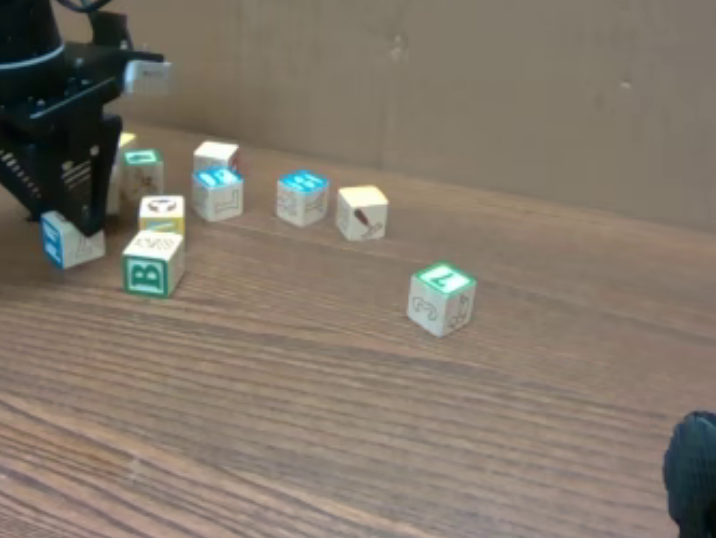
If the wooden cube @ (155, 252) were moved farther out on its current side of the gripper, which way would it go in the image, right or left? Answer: Left
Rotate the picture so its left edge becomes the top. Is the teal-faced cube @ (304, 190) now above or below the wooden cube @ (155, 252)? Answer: Below
